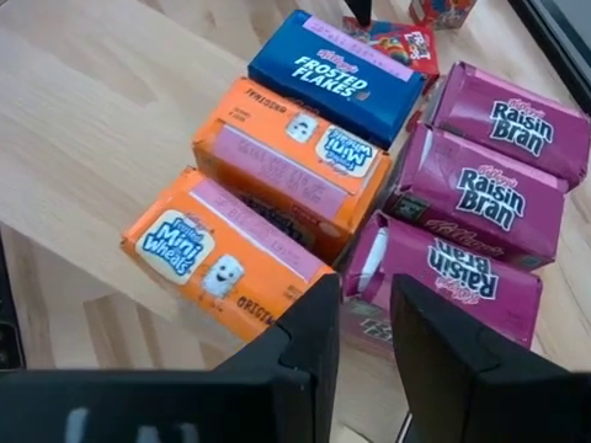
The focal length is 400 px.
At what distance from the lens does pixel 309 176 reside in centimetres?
15.5

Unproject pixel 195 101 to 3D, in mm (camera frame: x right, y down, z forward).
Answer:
(-75, -90, 308)

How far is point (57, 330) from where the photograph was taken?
1.245 ft

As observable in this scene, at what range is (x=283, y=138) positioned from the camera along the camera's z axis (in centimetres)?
15.9

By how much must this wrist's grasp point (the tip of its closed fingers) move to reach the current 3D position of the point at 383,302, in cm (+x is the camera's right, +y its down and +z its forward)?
(1.2, 1.0, 3.4)

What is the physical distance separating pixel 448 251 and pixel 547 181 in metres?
0.06

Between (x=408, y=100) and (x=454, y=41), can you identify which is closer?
(x=408, y=100)

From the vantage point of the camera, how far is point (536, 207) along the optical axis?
0.16 meters

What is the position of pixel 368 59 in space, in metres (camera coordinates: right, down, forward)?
(0.033, -0.073, 0.179)

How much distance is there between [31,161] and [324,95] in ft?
0.71

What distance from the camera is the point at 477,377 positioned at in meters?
0.06

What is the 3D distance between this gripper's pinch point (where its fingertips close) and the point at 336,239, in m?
0.06

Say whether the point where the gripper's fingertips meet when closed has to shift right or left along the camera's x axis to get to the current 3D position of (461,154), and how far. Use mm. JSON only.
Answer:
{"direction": "right", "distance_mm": 52}

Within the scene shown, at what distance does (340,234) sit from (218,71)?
8.55 inches

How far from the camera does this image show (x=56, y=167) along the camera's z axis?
27.9cm

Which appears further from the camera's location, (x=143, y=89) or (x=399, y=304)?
(x=143, y=89)

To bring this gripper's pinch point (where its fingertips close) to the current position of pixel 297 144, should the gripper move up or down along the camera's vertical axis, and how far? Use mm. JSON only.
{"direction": "up", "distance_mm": 50}

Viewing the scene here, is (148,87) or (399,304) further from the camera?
(148,87)

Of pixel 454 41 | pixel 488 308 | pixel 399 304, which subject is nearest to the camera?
pixel 399 304

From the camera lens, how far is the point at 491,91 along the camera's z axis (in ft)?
0.59

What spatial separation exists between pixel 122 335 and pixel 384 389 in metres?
0.26

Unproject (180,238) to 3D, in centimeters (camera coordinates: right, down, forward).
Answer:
(-3.9, 0.6, 14.2)

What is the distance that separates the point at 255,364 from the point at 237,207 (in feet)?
0.30

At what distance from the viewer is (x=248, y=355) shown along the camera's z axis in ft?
0.21

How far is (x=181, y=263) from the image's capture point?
140 mm

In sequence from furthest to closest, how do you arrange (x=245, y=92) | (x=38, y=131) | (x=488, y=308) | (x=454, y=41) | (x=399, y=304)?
(x=454, y=41), (x=38, y=131), (x=245, y=92), (x=488, y=308), (x=399, y=304)

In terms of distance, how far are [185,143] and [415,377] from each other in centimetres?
24.9
